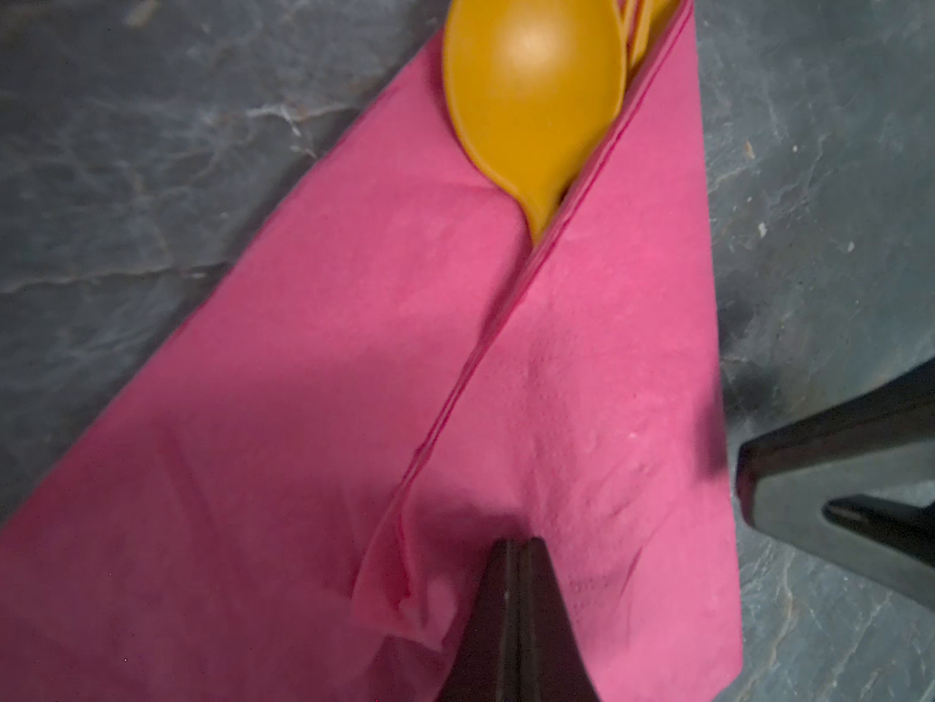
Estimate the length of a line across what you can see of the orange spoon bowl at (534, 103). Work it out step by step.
Real span ≈ 3.6 cm
Edge pixels: (452, 121), (612, 121)
Apparent span = 612 − 452 = 160 px
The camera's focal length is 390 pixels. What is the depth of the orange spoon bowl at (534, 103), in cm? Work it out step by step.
Depth = focal length × real span ÷ apparent span = 390 × 3.6 ÷ 160 = 8.8 cm
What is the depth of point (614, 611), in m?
0.10
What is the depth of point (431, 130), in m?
0.08
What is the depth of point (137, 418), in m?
0.07
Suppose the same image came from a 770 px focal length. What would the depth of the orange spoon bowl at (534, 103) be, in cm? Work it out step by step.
Depth = focal length × real span ÷ apparent span = 770 × 3.6 ÷ 160 = 17.3 cm
